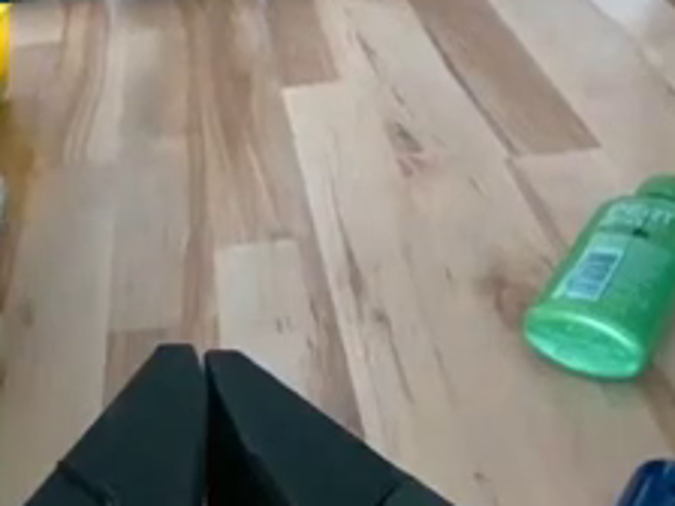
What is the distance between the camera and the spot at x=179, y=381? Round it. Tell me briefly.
It's roughly 10 centimetres from the lens.

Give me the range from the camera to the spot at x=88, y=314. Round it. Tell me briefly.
I'd say 38 centimetres.

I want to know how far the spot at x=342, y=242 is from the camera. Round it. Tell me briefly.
Roughly 42 centimetres from the viewpoint.

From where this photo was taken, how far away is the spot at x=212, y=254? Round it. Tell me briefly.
The depth is 41 centimetres.

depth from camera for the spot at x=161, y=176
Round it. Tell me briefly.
Close to 47 centimetres.

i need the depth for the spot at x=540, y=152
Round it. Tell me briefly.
About 47 centimetres.

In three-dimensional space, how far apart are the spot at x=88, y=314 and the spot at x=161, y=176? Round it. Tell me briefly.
They're about 11 centimetres apart.

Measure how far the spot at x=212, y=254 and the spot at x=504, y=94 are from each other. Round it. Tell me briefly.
Roughly 19 centimetres in a straight line.

